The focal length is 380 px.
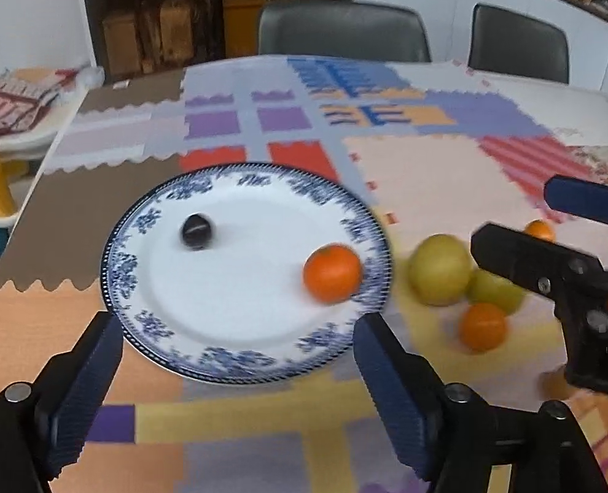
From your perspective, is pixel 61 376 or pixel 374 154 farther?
pixel 374 154

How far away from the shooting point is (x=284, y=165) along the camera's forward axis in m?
0.353

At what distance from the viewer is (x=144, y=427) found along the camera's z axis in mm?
186

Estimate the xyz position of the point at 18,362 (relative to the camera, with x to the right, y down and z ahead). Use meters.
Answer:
(-0.190, 0.085, 0.195)

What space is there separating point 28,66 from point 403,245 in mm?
1647

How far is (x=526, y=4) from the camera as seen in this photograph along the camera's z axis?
106.0 centimetres

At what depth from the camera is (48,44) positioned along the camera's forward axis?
110.8 cm

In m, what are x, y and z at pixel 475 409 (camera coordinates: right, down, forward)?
(0.041, 0.038, 0.075)

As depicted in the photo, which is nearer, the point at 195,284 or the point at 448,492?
the point at 448,492

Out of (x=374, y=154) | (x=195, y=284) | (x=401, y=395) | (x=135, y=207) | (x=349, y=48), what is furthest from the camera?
(x=349, y=48)

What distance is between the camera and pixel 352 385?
22.1cm

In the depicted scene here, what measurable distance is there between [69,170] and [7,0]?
1367mm

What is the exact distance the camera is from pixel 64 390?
6.8 cm

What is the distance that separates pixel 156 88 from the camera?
51.4 centimetres

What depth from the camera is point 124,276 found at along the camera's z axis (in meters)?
0.251

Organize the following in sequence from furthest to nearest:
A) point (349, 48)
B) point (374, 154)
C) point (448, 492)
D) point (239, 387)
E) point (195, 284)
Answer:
point (349, 48) > point (374, 154) > point (195, 284) > point (239, 387) > point (448, 492)

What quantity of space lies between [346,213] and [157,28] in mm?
1154

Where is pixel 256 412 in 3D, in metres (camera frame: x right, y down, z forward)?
(-0.024, 0.097, 0.203)

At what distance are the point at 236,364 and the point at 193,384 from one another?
0.096 feet

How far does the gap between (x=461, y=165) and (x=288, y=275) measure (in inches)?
10.36

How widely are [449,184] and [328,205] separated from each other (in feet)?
0.489

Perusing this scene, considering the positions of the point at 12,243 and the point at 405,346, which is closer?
the point at 405,346

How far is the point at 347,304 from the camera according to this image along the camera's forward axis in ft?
0.832
